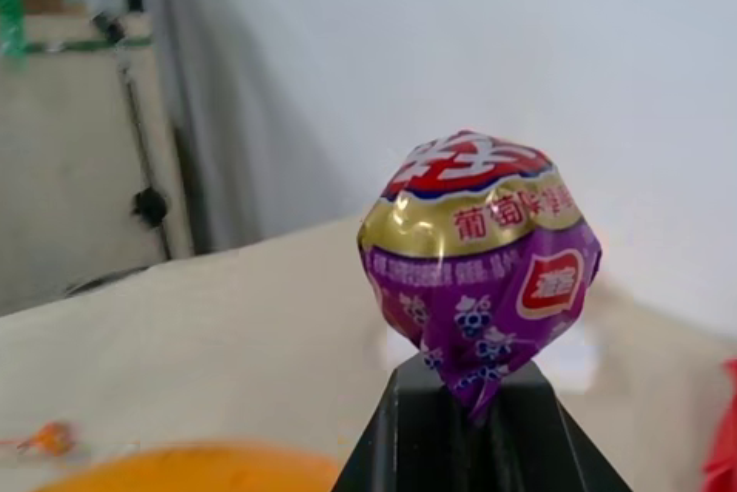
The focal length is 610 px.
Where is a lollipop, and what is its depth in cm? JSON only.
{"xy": [478, 259], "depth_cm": 7.0}
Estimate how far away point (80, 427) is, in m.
0.520
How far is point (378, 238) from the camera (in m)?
0.075
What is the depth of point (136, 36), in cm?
100.3
